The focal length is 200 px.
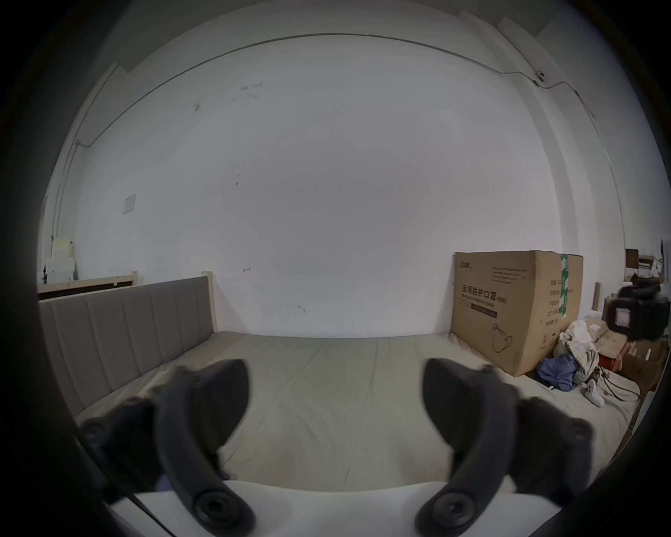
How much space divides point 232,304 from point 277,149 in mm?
1009

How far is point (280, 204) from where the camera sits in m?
1.08

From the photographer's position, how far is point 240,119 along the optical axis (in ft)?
3.45

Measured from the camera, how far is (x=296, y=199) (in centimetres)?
108.0

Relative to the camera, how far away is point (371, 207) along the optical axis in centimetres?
107.4

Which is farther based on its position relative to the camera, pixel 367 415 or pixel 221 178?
pixel 221 178

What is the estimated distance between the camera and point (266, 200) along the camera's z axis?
3.553 ft

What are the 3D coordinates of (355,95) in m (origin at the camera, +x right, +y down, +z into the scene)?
(0.136, -1.208, 1.031)

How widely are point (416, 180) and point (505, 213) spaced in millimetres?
753

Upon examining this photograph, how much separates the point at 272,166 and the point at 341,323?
1032mm

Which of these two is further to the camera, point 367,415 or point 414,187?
point 414,187

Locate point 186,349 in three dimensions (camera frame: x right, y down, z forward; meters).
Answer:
(-0.766, 0.412, 0.777)

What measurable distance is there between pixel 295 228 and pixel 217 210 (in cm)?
55.2

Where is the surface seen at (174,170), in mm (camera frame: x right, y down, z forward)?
(-1254, -766, 1076)

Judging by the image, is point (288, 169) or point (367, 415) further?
point (288, 169)

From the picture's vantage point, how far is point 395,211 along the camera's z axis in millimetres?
1072

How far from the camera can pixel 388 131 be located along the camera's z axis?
1043mm

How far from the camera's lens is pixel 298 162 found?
106.7 centimetres

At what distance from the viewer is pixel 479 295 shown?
82.5 cm

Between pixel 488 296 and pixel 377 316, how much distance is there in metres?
0.61

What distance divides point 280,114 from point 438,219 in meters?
1.25
